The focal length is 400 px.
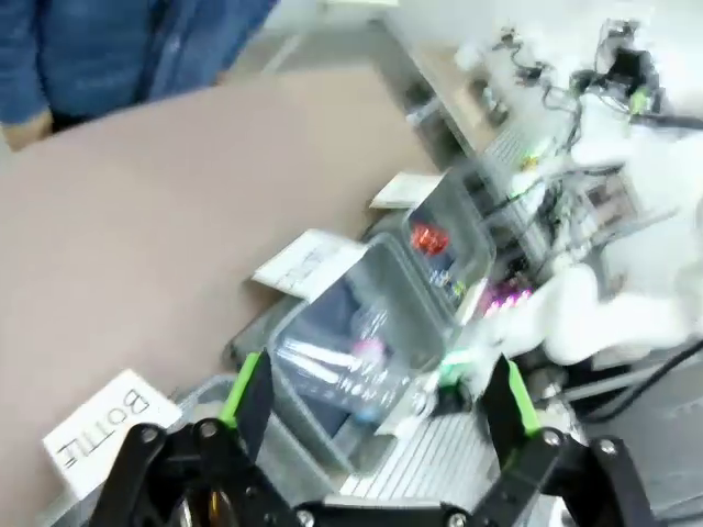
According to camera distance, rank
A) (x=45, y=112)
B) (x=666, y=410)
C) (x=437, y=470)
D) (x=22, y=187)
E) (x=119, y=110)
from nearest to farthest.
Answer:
(x=22, y=187), (x=45, y=112), (x=119, y=110), (x=437, y=470), (x=666, y=410)

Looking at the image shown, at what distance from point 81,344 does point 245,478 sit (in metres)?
0.384

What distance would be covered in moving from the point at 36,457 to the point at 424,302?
1.863 ft

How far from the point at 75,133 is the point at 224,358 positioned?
35.6cm

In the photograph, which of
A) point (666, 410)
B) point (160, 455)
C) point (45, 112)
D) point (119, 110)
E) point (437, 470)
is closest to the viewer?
point (160, 455)

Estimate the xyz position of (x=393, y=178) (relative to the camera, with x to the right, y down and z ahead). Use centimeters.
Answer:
(8.5, -18.2, 78.2)

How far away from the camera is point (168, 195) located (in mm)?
484

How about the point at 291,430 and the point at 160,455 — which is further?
the point at 291,430

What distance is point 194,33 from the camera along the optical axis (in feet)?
1.548

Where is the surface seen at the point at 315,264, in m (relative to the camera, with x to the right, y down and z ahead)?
(-0.046, -0.007, 0.517)

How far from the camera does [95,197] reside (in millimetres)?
413

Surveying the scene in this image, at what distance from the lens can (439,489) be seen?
830 mm

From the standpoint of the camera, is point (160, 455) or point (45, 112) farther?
point (45, 112)

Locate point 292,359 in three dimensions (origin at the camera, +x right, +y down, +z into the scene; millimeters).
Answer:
(-79, 122, 525)

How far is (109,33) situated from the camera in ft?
1.220

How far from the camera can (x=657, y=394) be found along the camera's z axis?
6.745 ft

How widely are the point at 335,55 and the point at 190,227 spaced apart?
7.860 ft

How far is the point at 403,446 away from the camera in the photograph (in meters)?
0.806

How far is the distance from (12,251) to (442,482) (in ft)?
3.101

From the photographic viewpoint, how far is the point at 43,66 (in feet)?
1.173

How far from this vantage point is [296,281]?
1.589 feet

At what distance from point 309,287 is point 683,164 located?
113.74 inches

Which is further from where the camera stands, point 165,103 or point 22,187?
point 165,103
